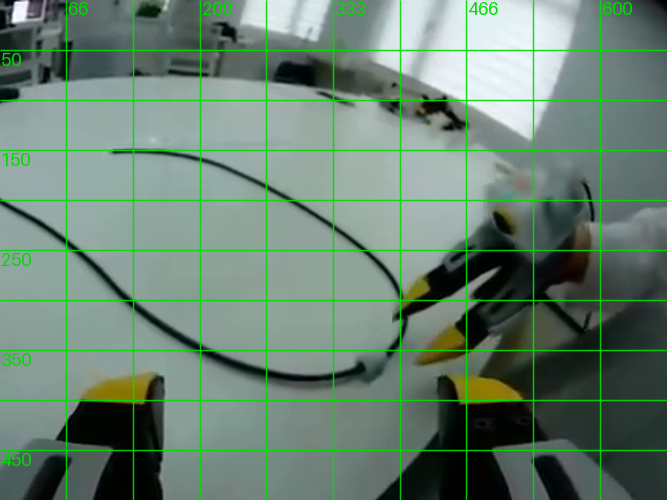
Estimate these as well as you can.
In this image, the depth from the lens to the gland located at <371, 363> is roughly 28.0 cm.
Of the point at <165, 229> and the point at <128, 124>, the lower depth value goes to the point at <165, 229>.
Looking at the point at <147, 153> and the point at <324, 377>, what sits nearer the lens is the point at <324, 377>.
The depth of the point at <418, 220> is 59.7 cm.
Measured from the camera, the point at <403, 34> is 228.3 cm away.
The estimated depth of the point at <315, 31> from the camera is 280.6 cm.
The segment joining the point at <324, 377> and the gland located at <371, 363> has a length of 4.6 cm.
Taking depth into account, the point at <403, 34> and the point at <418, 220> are 249.9 cm apart.
